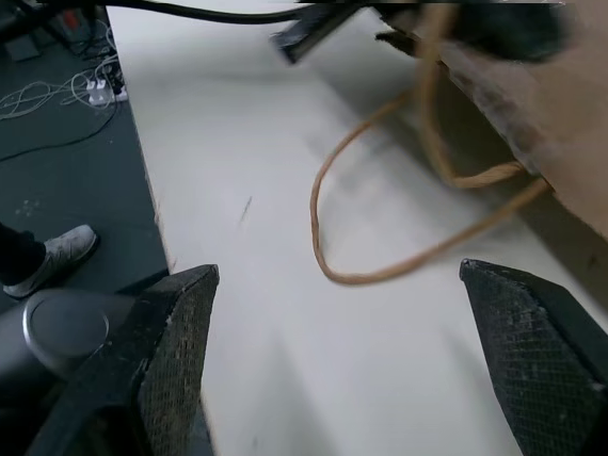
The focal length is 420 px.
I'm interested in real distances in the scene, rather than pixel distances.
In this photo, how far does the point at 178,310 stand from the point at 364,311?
102 millimetres

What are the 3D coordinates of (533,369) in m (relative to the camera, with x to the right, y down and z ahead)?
(0.039, 0.024, 0.071)

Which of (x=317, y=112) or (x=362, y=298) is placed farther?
(x=317, y=112)

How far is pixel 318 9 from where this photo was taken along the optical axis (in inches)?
7.03

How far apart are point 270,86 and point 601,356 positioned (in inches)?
9.08

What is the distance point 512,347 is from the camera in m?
0.079

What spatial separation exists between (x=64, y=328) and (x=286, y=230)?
0.245 metres

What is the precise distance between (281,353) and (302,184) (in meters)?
0.085

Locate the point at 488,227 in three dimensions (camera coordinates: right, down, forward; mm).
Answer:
(77, 0, 178)

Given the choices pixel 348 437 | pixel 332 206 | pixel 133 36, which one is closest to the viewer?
pixel 348 437

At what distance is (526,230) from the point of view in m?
0.174

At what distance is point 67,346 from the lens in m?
0.324

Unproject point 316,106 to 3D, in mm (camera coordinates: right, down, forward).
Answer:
(7, -69, 241)

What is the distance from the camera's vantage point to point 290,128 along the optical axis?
0.764ft

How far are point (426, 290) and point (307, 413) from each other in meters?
0.065

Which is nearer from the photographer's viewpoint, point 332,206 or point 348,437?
point 348,437

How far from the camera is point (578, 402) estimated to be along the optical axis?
0.200 feet

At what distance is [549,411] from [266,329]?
0.367 feet

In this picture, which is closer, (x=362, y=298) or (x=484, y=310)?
(x=484, y=310)

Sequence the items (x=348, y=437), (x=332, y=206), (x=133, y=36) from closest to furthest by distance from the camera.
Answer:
1. (x=348, y=437)
2. (x=332, y=206)
3. (x=133, y=36)

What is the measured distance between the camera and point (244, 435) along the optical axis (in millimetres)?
142

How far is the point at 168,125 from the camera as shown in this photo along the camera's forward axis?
0.252m

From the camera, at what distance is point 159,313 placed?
0.234ft
